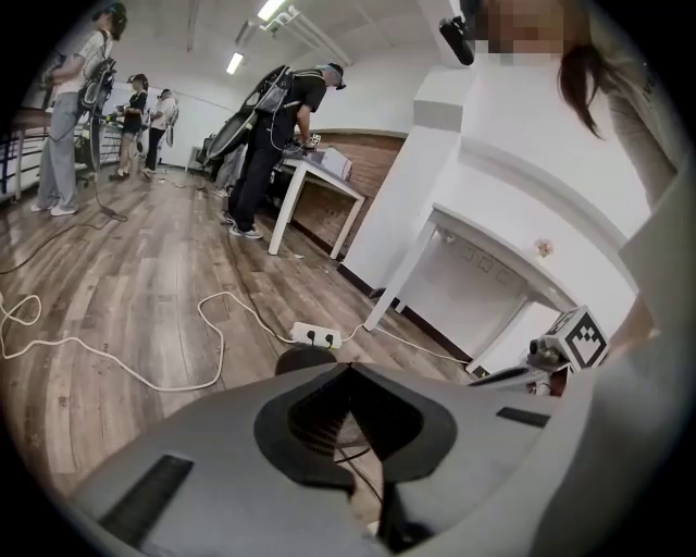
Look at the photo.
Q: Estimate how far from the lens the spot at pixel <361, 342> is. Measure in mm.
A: approximately 843 millimetres
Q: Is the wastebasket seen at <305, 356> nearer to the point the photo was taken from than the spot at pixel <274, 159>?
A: yes
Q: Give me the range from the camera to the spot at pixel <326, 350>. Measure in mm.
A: approximately 456 millimetres
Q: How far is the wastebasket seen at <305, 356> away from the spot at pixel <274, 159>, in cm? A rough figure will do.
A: approximately 141 centimetres
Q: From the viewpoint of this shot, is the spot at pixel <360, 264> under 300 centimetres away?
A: yes
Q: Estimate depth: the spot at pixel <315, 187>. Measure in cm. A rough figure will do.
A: approximately 207 centimetres
